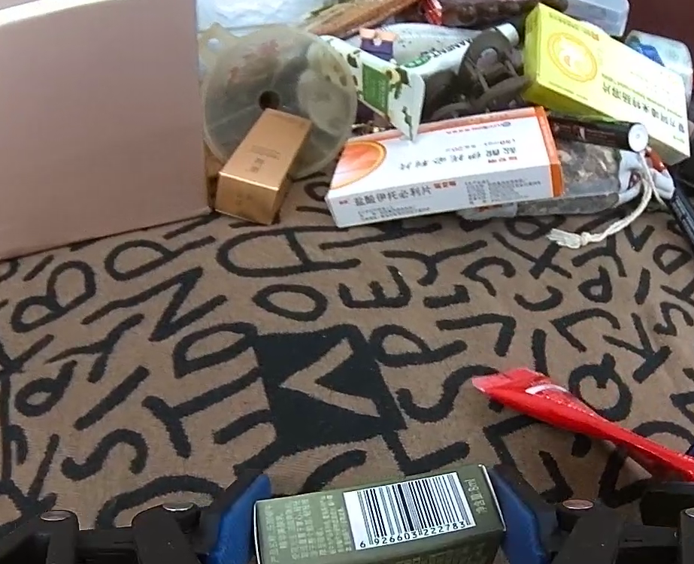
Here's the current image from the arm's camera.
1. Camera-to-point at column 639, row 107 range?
30.0 cm
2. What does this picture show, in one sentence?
A gripper with blue fingertips holds a small green box with a barcode above a brown cloth covered in black letters, with a red packet and a clutter of boxes and other items beyond it.
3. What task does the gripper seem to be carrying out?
Holding or moving a small box
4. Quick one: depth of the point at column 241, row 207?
27.6 cm
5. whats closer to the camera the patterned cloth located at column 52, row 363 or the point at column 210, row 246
the patterned cloth located at column 52, row 363
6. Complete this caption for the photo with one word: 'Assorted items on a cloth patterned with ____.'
Letters
